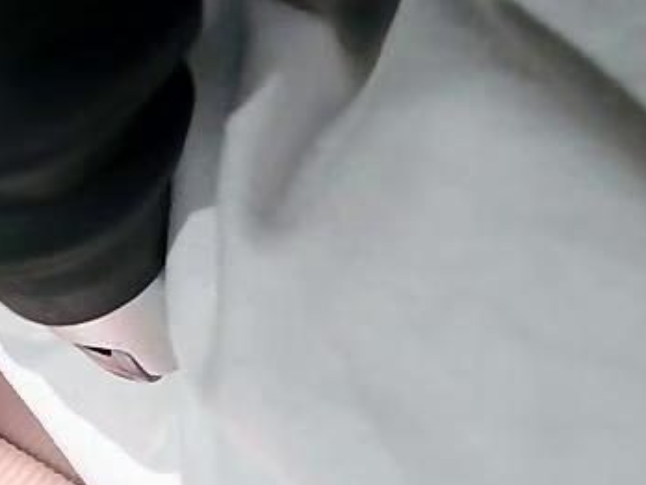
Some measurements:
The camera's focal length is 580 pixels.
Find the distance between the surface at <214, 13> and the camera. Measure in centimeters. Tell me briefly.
The range from the camera to the surface at <214, 13> is 8.5 cm.
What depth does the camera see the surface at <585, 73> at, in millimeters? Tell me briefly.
The surface at <585, 73> has a depth from the camera of 87 mm.
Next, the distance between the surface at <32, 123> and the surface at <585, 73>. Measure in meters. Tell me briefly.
Measured point to point, the surface at <32, 123> and the surface at <585, 73> are 0.072 m apart.
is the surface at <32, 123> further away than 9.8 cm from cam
no
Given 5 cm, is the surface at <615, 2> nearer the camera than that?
no
